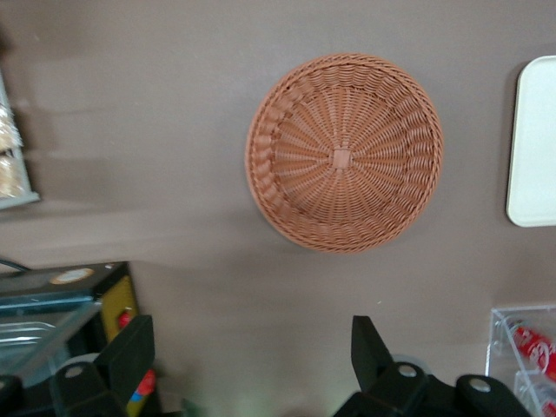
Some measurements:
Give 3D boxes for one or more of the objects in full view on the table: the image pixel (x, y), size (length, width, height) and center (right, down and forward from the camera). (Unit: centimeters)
- round wicker basket: [344, 153]; [28.2, 28.0, 5.7]; [9.9, -7.9, 52.5] cm

